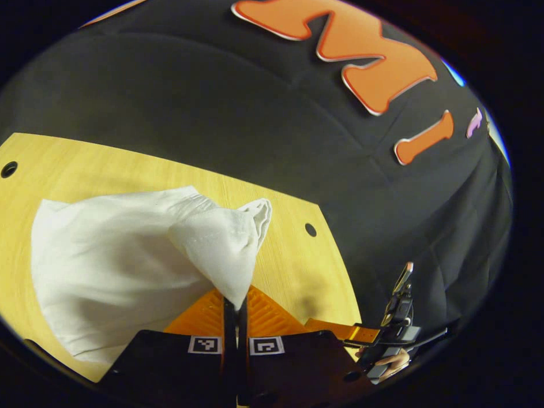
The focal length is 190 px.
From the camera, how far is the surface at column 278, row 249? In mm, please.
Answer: 371 millimetres
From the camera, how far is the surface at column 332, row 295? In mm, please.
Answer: 381 millimetres
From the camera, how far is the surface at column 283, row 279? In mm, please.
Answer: 325 millimetres
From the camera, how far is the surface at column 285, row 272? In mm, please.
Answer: 340 millimetres
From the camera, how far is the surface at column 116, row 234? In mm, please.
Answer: 149 millimetres
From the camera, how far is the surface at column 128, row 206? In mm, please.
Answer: 178 millimetres
